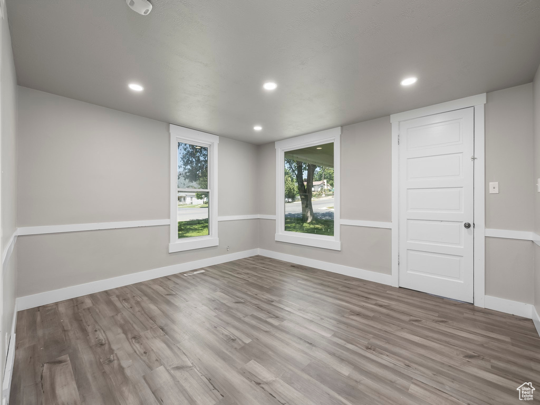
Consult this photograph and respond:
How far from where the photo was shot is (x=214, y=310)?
2816 millimetres

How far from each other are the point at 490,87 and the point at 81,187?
5.16 m

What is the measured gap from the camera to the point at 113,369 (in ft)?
6.06

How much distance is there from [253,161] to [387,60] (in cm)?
374

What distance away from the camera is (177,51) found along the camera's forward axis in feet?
7.09

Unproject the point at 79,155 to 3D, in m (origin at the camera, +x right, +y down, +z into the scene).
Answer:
(-2.53, -0.63, 3.23)

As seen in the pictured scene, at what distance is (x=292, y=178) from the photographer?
17.3 feet

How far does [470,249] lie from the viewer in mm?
3043

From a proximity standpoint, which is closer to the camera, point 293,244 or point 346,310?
point 346,310

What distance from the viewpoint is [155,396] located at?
160cm

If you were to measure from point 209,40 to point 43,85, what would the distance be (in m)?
2.25

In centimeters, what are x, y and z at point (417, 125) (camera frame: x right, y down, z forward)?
(210, -110, 346)

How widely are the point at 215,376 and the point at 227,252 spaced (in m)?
3.37

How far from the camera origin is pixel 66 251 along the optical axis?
10.2ft

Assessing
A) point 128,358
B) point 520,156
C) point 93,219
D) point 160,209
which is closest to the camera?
point 128,358

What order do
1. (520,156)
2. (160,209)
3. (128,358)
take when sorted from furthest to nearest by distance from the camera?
(160,209), (520,156), (128,358)

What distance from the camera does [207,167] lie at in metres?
4.91

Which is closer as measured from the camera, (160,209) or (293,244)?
(160,209)

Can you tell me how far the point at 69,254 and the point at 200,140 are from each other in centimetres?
268

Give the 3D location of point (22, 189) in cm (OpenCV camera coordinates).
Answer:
(-287, -16, 282)

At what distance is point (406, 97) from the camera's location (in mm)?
3072

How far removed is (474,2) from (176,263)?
465 centimetres

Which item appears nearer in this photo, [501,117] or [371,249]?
[501,117]
